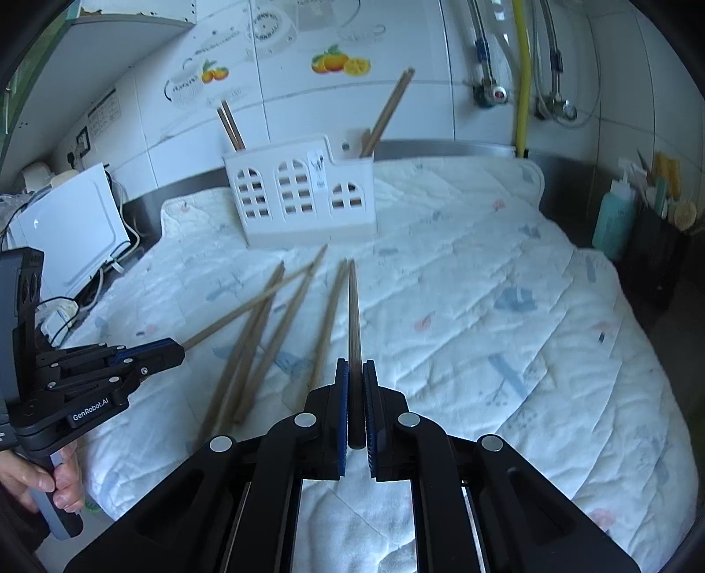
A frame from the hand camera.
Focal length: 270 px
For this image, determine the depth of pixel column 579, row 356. 15.8cm.
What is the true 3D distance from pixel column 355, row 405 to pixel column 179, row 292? 30.5cm.
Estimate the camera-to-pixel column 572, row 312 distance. 19.4cm.
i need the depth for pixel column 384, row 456 6.7cm.
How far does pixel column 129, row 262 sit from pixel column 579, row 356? 78.6cm.
